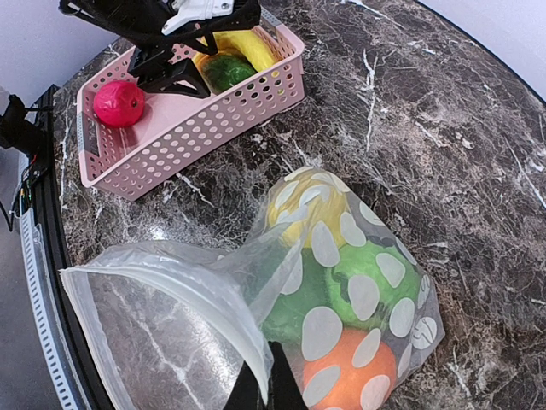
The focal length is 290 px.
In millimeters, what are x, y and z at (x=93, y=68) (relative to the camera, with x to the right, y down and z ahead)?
(-390, -310, 536)

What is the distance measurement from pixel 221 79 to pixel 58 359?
464mm

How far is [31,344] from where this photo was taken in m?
0.341

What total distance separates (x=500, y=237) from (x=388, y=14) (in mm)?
374

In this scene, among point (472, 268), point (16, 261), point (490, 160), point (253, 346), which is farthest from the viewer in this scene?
point (16, 261)

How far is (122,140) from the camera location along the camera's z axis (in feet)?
1.332

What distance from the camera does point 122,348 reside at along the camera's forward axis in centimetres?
30.4

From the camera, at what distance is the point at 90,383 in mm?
297

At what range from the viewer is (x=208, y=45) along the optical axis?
1.071ft

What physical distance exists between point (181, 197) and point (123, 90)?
185mm

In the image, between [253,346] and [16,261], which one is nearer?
[253,346]

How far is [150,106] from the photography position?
419 mm

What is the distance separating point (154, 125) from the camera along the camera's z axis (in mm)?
401

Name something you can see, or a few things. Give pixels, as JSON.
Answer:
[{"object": "zip-top bag", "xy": [325, 329]}, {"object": "orange", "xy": [341, 380]}]

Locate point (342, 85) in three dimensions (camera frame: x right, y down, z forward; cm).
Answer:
(10.0, -15.5, 34.8)

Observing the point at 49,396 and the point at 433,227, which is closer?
the point at 433,227

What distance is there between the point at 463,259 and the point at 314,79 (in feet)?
0.932

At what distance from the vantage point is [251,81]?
0.280 meters
